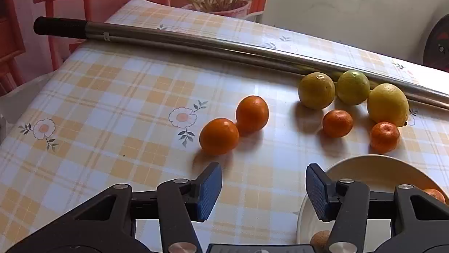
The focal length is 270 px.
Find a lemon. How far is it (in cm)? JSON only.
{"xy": [317, 87], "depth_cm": 32.0}
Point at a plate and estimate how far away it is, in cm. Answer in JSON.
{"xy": [381, 172], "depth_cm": 26.8}
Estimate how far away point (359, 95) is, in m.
0.348
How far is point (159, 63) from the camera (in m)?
0.354
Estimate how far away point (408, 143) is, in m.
0.337
